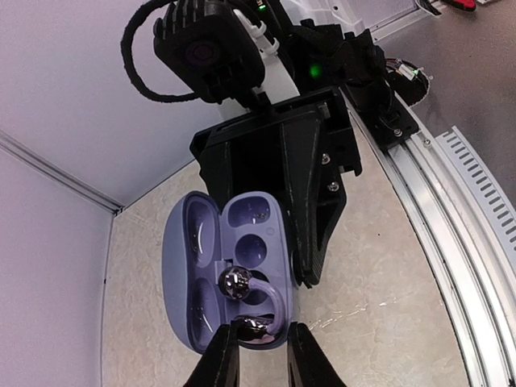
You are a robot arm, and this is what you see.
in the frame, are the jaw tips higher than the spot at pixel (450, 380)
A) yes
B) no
A
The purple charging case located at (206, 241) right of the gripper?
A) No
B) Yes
A
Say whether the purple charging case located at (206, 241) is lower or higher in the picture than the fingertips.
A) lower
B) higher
B
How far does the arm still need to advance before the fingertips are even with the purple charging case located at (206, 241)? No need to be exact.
1in.
